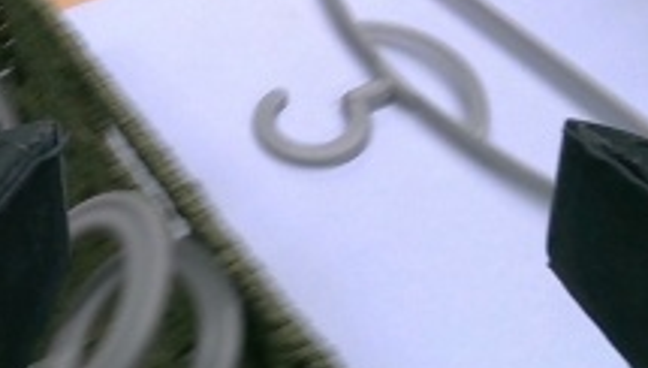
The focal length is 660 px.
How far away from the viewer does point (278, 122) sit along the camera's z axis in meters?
0.371

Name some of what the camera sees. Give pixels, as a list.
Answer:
- table hanger [387, 88]

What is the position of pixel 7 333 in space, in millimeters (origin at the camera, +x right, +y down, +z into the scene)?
(-38, 18, 76)

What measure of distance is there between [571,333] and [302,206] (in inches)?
5.11

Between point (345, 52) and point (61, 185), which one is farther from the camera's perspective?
point (345, 52)

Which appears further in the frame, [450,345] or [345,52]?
[345,52]

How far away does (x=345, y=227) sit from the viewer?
326mm

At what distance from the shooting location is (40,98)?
0.325 metres

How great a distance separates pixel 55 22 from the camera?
0.740 ft

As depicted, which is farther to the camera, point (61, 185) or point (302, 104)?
point (302, 104)

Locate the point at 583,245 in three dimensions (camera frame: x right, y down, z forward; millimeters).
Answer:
(35, 8, 95)

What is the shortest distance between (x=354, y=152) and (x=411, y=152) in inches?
1.25

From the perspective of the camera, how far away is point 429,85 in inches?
15.76

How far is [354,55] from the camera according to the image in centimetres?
41.5

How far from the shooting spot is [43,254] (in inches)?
3.37

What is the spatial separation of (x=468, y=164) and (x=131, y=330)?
0.797 ft

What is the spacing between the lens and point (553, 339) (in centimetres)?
29.7

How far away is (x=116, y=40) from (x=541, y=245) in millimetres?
278
